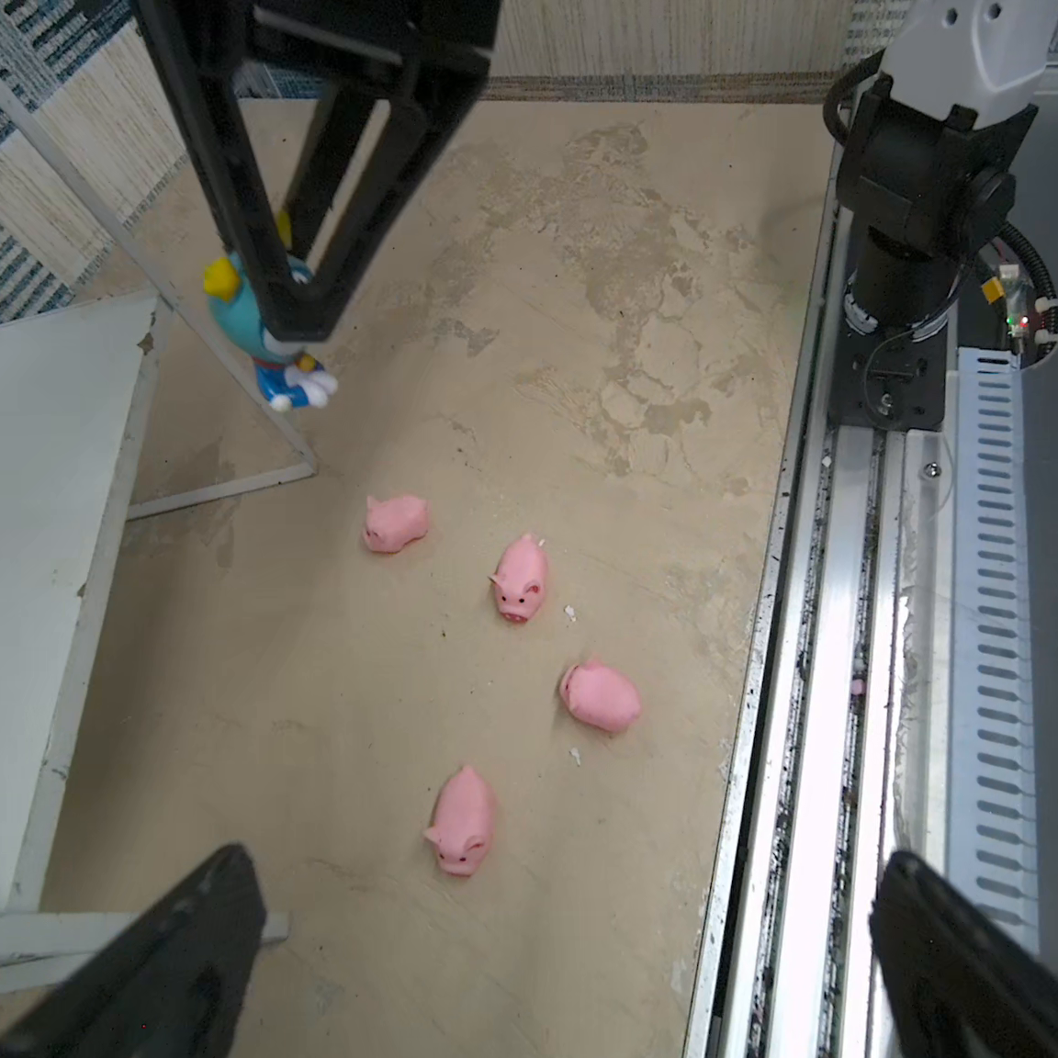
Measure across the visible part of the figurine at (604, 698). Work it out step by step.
True size ≈ 4.5 cm
Edge pixels: (563, 677), (638, 716)
Size in the image = √((638 − 563)² + (716 − 677)²) = 85 px
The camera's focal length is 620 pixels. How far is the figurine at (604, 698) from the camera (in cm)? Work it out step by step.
Distance from the camera = focal length × true size ÷ size in the image = 620 × 4.5 ÷ 85 = 32.8 cm
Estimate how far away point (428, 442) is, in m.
0.47
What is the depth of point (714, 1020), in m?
0.29
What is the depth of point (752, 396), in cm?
44.1
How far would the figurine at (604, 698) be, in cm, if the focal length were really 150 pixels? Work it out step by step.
Distance from the camera = focal length × true size ÷ size in the image = 150 × 4.5 ÷ 85 = 7.9 cm
